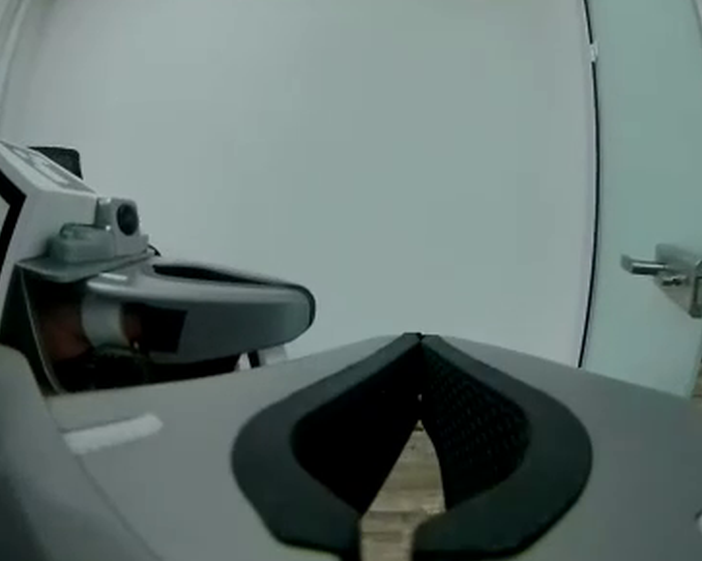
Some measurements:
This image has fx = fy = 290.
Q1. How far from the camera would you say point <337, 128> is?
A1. 111.4 centimeters

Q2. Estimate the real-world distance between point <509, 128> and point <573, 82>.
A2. 34.8 centimeters

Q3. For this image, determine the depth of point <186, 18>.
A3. 111.3 centimeters

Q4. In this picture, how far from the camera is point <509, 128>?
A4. 96.6 centimeters

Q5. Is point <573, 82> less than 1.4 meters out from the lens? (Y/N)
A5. Y

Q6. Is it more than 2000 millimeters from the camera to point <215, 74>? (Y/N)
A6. N

